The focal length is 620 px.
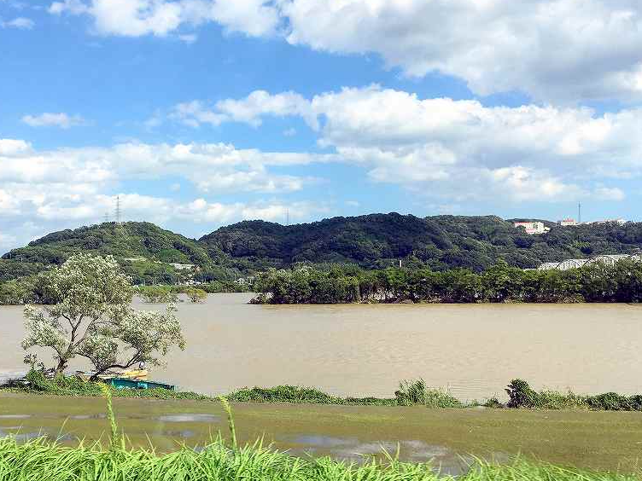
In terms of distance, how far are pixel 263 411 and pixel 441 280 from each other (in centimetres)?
6049

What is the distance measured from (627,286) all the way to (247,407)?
212ft

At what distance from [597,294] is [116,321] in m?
64.7

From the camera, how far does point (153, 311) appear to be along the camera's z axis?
21.1 metres

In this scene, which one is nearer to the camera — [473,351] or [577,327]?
[473,351]

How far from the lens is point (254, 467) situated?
227 inches

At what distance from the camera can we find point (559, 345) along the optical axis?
34893mm

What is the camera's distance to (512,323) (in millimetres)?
48306

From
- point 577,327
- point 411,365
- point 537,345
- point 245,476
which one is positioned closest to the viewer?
point 245,476

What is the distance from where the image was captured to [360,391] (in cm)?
2217

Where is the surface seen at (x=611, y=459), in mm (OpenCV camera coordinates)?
(5781, 4358, 12257)

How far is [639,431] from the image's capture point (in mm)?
14525

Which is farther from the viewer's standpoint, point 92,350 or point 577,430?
point 92,350

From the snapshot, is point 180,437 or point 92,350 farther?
point 92,350

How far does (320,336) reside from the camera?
4080 cm

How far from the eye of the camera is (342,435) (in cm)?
1431

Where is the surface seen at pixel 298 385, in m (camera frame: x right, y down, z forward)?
(-0.87, 5.57, 23.65)

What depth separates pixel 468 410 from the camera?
16992 mm

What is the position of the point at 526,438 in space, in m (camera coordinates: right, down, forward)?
(4.62, 4.47, 13.87)

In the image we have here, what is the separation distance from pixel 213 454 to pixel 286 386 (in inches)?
529

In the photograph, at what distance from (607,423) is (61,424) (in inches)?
530

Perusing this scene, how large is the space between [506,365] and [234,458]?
24200mm

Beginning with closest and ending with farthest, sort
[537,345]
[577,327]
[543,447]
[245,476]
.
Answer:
[245,476]
[543,447]
[537,345]
[577,327]
